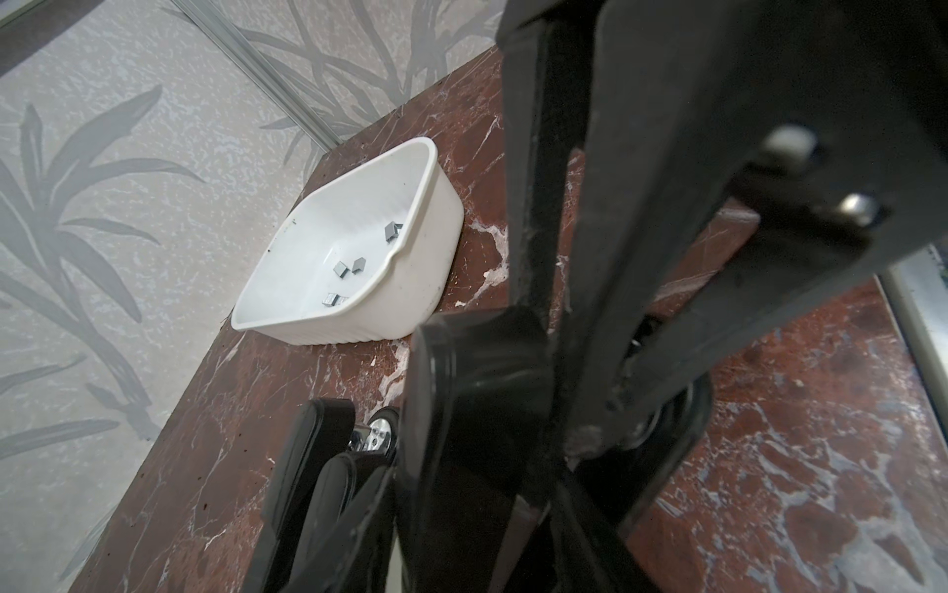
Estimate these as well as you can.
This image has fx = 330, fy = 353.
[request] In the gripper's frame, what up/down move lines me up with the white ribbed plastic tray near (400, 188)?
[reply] 26 mm up
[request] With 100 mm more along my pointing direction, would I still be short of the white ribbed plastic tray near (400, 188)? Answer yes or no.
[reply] yes
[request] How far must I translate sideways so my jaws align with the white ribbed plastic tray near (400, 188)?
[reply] 69 mm to the left
